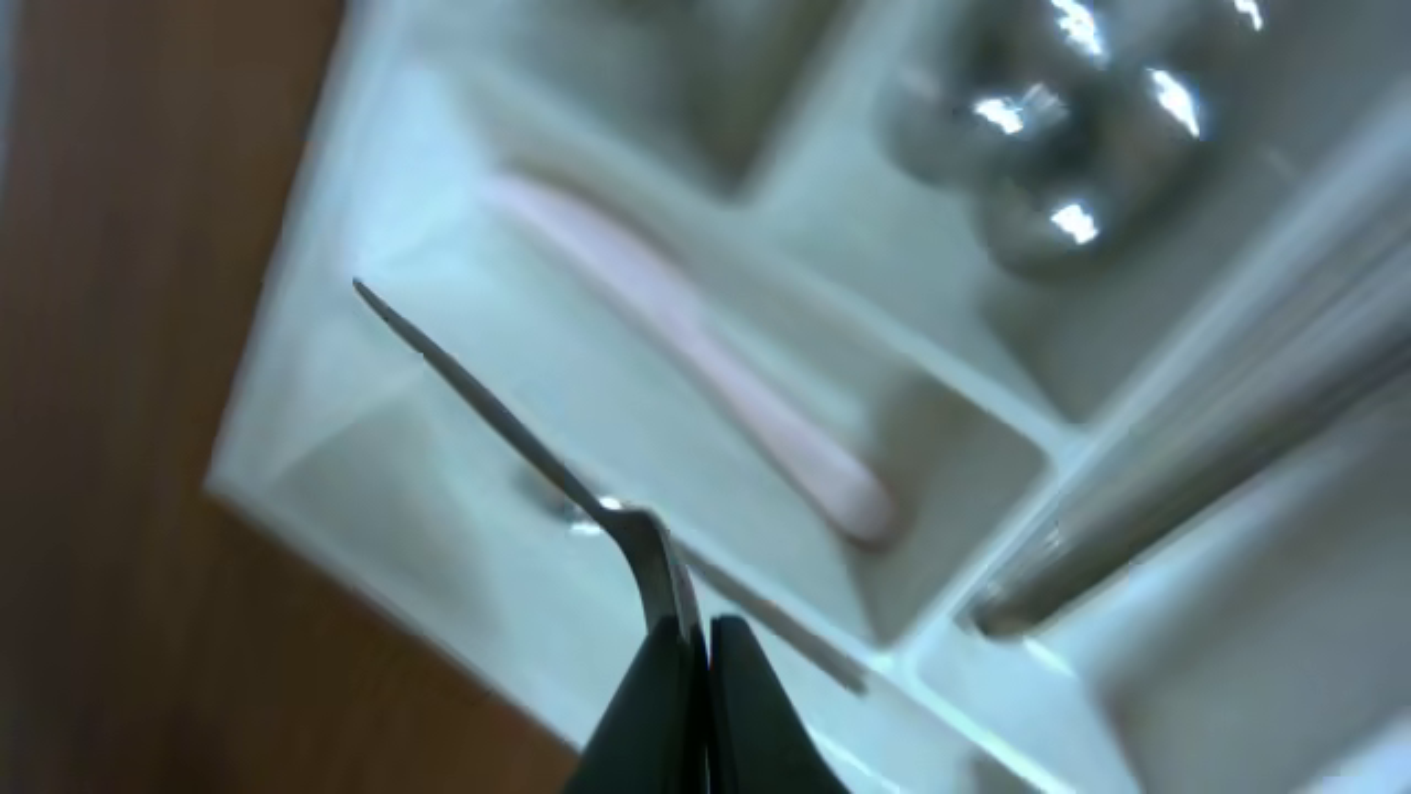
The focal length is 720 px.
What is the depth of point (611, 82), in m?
0.222
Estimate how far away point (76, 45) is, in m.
0.278
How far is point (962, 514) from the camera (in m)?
0.206
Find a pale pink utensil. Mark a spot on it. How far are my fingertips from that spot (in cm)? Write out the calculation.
Where the fingertips would meet: at (701, 652), depth ~ 9.5 cm
Pale pink utensil: at (706, 362), depth ~ 24.3 cm
Ahead = object depth - fingertip depth = 24.3 - 9.5 = 14.8 cm
Right of the fingertips ~ 0.0 cm
Down from the fingertips ~ -4.6 cm
Straight-line distance = sqrt(ahead**2 + right**2 + down**2) = sqrt(14.8**2 + 0.0**2 + (-4.6)**2) = 15.5 cm
